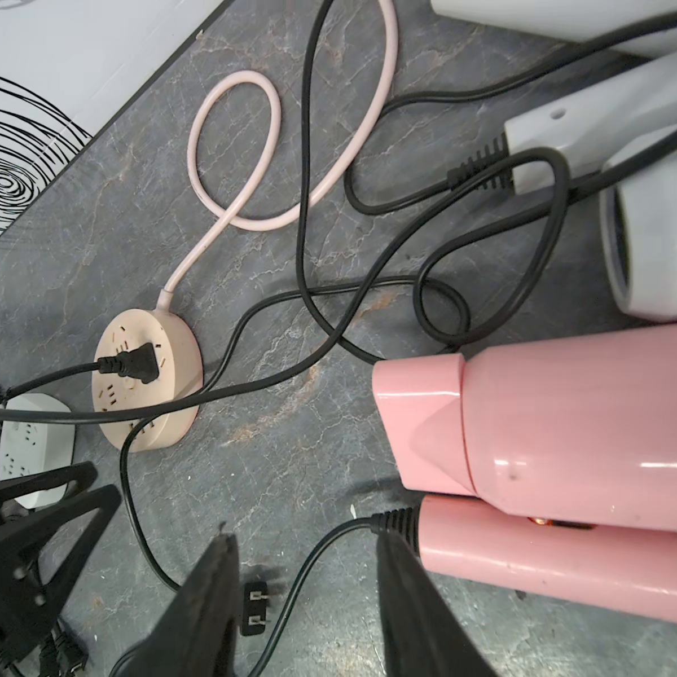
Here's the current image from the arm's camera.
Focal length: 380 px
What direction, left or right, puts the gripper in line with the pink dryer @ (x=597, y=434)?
Right
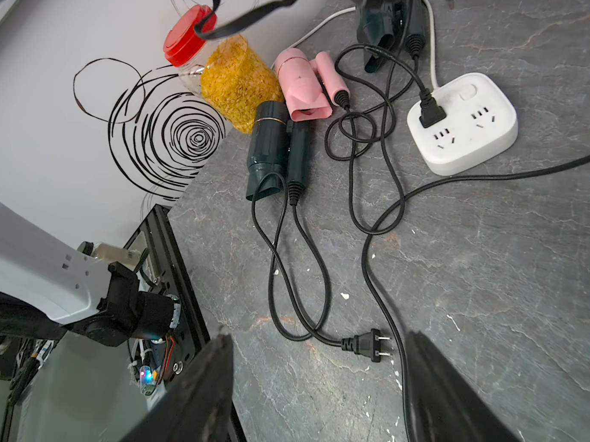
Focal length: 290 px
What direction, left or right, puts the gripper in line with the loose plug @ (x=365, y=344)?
Right
